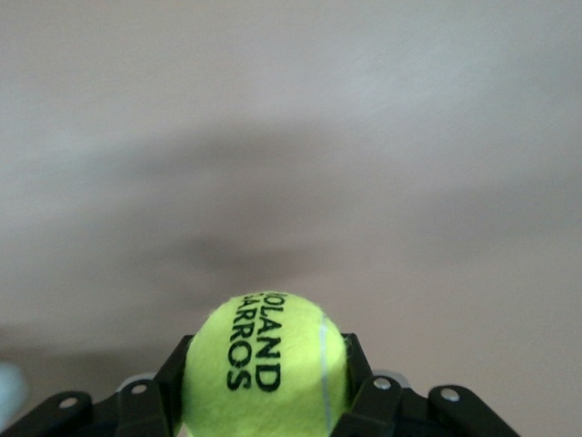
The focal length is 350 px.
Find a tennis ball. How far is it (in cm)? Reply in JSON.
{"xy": [265, 372], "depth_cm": 11.0}
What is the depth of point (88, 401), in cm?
11.2
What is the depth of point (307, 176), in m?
0.285
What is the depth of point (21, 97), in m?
0.278
